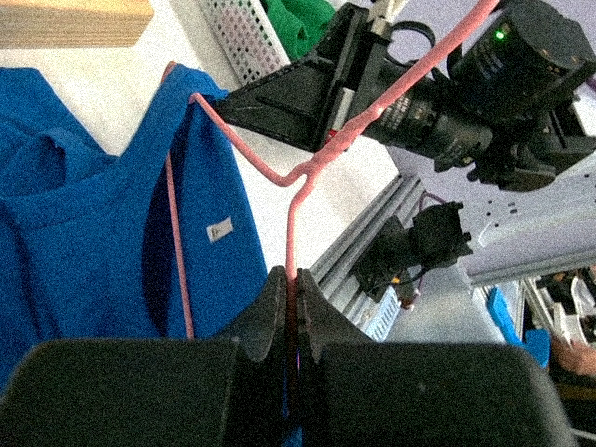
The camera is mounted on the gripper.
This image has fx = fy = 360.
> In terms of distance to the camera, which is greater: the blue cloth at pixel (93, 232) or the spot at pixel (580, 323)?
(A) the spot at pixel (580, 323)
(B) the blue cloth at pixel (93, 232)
A
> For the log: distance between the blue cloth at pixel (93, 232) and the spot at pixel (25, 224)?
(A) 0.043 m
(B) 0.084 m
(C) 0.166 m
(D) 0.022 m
A
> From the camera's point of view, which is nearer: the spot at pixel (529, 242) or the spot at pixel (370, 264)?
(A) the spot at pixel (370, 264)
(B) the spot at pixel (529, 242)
A
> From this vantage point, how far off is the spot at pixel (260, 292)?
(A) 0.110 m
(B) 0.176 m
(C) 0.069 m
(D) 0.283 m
A
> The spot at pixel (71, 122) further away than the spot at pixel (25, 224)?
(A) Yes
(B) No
A
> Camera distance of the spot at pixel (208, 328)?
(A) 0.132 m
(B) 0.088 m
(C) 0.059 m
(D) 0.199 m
D
